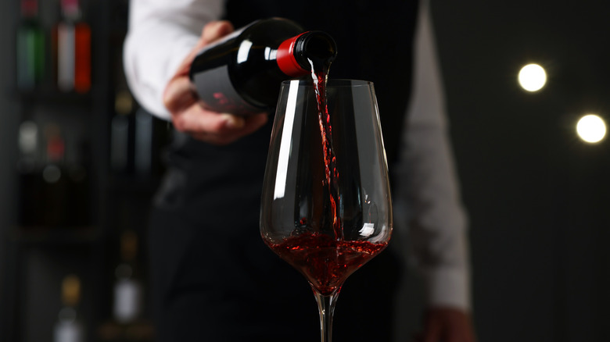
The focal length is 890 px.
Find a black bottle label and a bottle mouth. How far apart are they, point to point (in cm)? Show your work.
Black bottle label: at (220, 92), depth ≈ 76.3 cm
Bottle mouth: at (316, 47), depth ≈ 68.2 cm
Difference in the image plane ≈ 8.5 cm
Depth difference = 76.3 - 68.2 = 8.1 cm
Distance = √(difference in the image plane² + depth difference²) = √(8.5² + 8.1²) = 11.7 cm
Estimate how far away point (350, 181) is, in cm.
67.5
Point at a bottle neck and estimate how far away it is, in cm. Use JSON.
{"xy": [305, 52], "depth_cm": 66.6}
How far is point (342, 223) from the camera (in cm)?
67.8
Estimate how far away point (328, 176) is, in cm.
67.7
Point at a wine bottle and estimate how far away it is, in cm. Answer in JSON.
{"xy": [256, 65], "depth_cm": 74.0}
